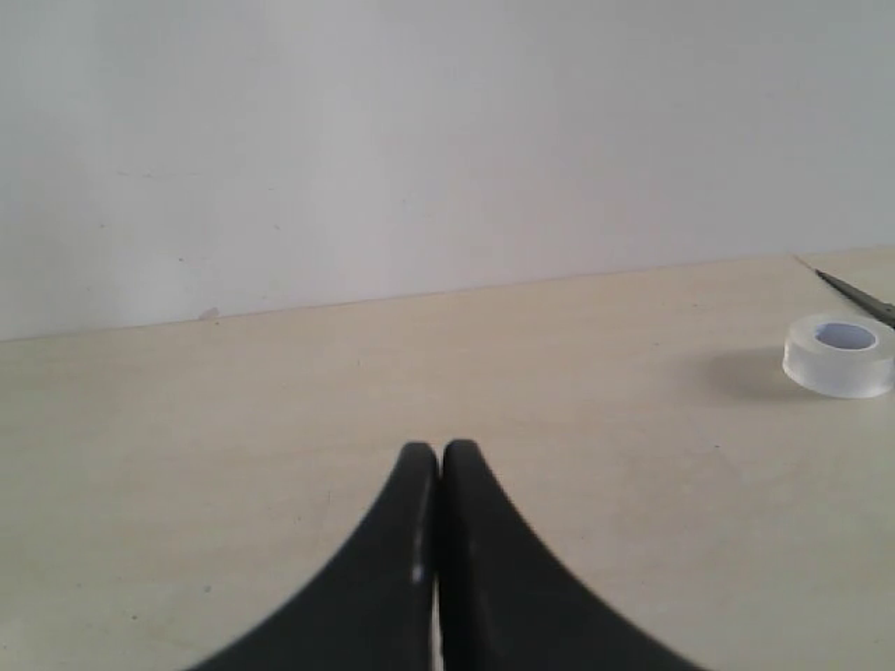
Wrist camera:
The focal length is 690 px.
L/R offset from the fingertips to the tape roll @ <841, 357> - right 0.263 metres
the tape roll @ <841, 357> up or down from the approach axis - down
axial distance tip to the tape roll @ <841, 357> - 0.311 metres
